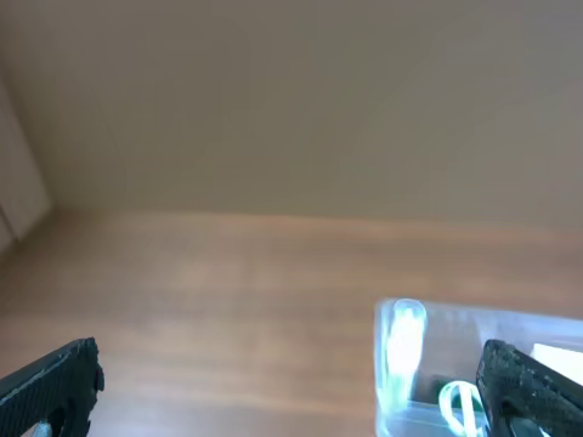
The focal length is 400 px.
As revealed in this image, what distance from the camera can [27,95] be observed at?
26.15 inches

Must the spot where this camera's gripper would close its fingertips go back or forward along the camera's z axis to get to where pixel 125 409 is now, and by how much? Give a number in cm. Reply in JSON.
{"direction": "forward", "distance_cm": 35.3}

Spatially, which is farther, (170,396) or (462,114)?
(462,114)

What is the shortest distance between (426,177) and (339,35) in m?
0.281

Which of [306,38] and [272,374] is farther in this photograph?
[306,38]

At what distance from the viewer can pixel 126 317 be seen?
564 mm

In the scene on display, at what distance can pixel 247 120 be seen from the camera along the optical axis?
655 mm

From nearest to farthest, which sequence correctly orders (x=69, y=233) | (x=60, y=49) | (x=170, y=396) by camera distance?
(x=170, y=396) < (x=60, y=49) < (x=69, y=233)

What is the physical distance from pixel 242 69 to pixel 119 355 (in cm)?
44.4

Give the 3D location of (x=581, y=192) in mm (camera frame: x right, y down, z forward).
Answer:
(499, -45, 673)

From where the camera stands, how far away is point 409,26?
54.9 cm

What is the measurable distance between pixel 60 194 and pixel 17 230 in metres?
0.104

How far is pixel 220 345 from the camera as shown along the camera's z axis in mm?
523

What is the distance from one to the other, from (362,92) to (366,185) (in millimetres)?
166

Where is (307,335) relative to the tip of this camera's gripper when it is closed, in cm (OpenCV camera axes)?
(2.3, 12.5, 44.0)

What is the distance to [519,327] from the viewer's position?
0.543 m

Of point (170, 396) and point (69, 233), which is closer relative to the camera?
point (170, 396)

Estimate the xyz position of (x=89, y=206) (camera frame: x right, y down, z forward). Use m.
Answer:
(-0.409, -0.023, 0.794)

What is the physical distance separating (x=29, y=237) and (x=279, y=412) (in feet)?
1.879

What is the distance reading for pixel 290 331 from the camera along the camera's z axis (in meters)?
0.542

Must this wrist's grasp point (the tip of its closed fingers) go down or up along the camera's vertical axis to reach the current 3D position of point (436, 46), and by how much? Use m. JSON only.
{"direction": "up", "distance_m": 0.280}

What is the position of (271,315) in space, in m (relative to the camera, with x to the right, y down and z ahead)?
(-0.029, 0.139, 0.567)

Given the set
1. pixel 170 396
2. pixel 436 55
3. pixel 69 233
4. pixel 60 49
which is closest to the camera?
pixel 170 396

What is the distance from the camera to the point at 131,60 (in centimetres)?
61.3

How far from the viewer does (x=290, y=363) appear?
49.9 centimetres

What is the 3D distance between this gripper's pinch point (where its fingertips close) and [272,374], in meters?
0.423

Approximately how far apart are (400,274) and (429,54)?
33.6 cm
